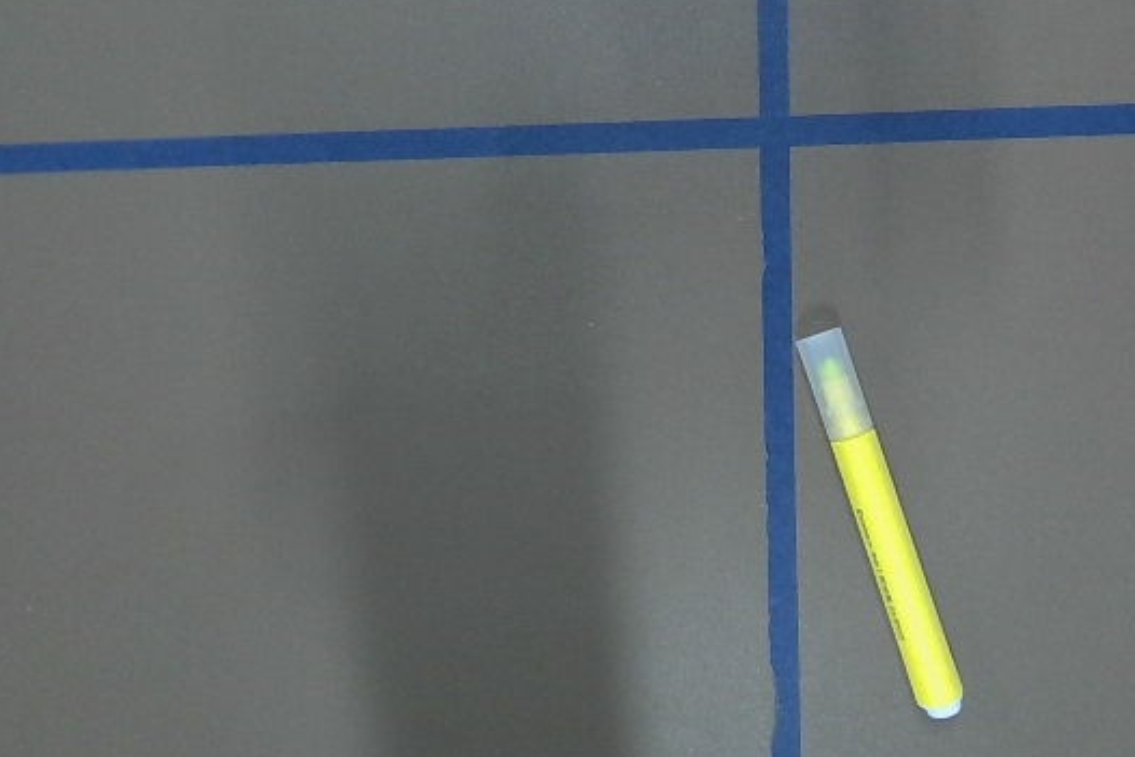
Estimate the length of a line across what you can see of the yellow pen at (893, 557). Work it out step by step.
Real size ≈ 13.7 cm
Edge pixels: (818, 333), (947, 717)
Size in the image = √((947 − 818)² + (717 − 333)²) = 405 px
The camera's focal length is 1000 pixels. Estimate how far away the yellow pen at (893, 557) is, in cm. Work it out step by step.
Depth = focal length × real size ÷ size in the image = 1000 × 13.7 ÷ 405 = 33.8 cm
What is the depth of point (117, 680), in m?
0.356
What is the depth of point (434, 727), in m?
0.353
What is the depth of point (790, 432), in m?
0.341
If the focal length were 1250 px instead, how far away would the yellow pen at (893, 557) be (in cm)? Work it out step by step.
Depth = focal length × real size ÷ size in the image = 1250 × 13.7 ÷ 405 = 42.3 cm
